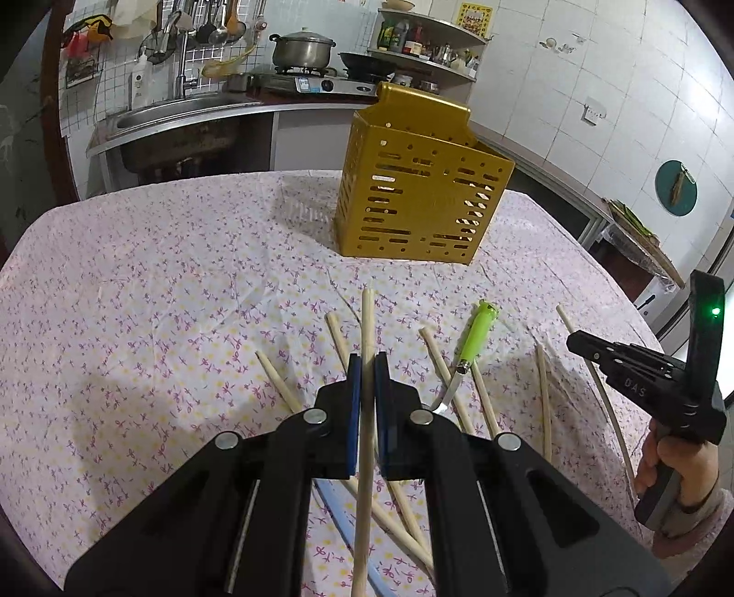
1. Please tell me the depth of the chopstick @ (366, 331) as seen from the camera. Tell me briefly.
In this image, the depth of the chopstick @ (366, 331) is roughly 0.136 m.
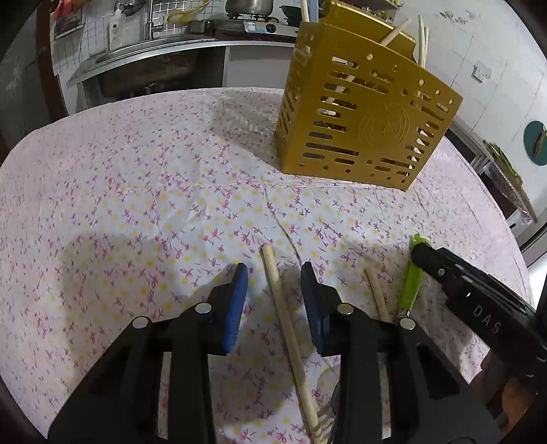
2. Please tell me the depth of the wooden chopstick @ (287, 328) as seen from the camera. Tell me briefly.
In this image, the depth of the wooden chopstick @ (287, 328) is roughly 0.107 m.
